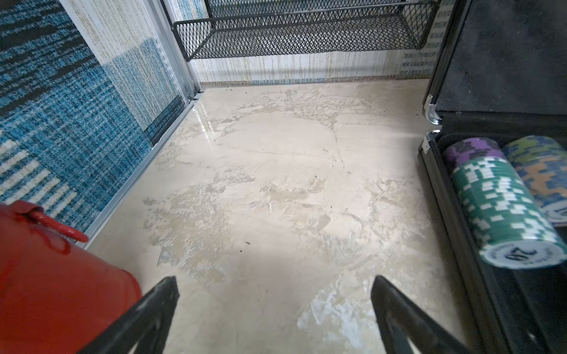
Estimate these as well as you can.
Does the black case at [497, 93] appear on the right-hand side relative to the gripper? Yes.
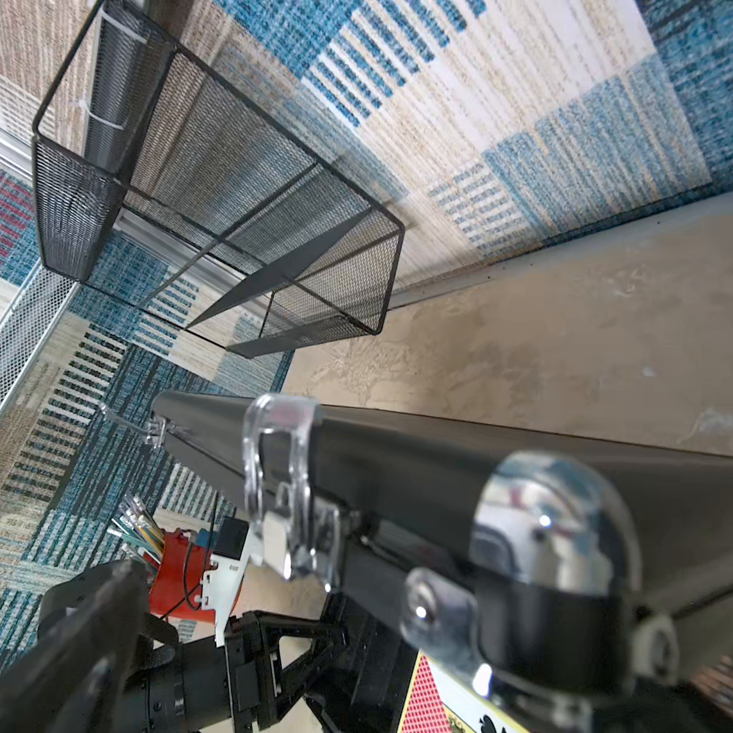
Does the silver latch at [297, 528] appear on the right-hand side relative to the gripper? No.
